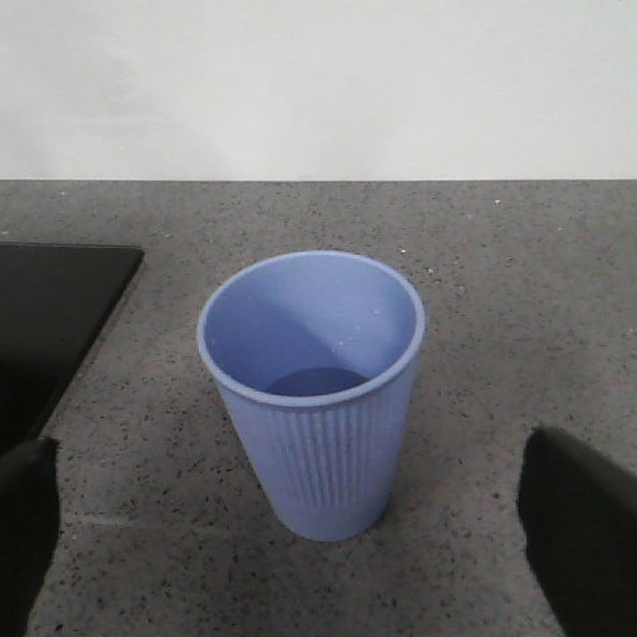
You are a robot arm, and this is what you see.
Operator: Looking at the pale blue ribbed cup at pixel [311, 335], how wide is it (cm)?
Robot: 7.2 cm
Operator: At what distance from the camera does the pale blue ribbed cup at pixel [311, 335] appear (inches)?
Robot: 11.2 in
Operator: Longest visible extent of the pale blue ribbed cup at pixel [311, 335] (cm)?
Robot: 10.9 cm
